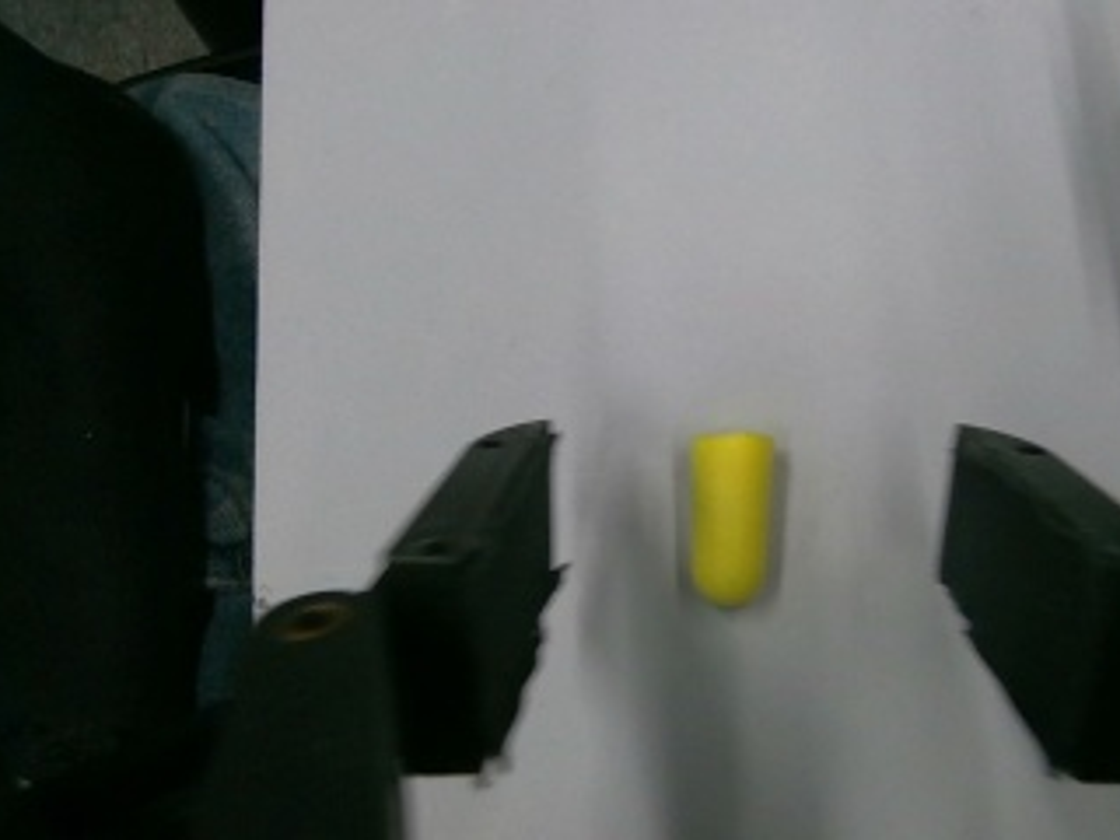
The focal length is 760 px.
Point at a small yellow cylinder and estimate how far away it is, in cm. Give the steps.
Pixel: (733, 516)
Opposite edges: (731, 432), (731, 607)
Size in the image = 607 - 432 = 175 px
Actual size: about 2.5 cm
Depth = focal length * actual size / size in the image = 760 * 2.5 / 175 = 10.9 cm
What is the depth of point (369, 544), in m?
0.124
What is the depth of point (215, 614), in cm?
19.9
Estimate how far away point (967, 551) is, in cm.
8.5
